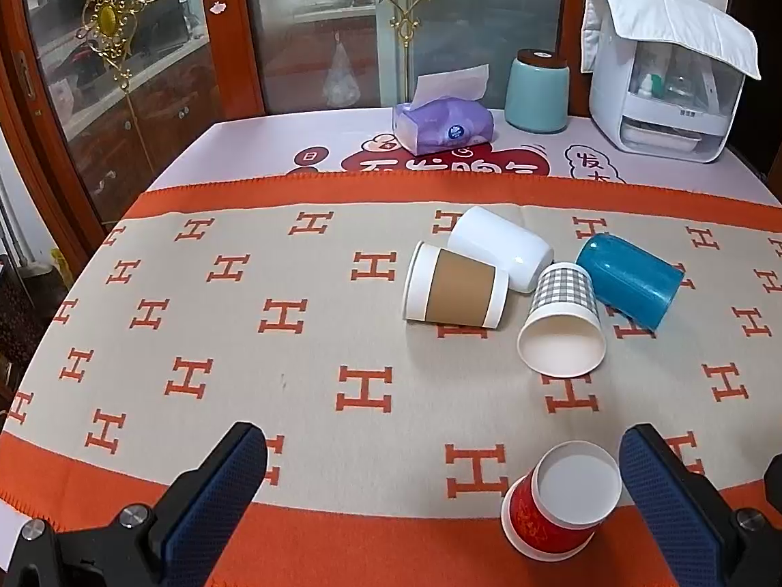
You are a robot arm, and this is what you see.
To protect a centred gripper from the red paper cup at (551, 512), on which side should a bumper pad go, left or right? right
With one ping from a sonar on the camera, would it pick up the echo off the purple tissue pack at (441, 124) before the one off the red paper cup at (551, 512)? no
